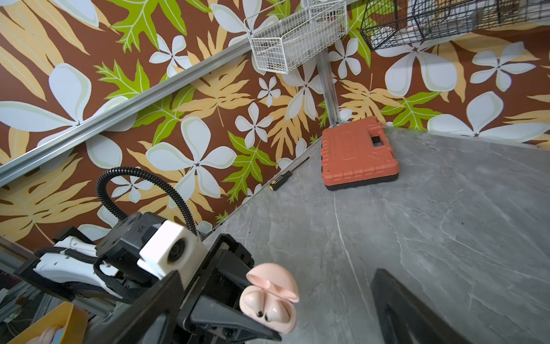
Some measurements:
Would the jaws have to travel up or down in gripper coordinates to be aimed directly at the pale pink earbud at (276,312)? Down
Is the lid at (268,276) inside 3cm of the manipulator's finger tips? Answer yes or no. No
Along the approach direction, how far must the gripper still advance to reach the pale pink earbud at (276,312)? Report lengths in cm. 2.6cm
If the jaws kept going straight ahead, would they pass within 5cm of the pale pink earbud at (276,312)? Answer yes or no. No
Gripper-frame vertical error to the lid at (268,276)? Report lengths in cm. Down 5.7cm
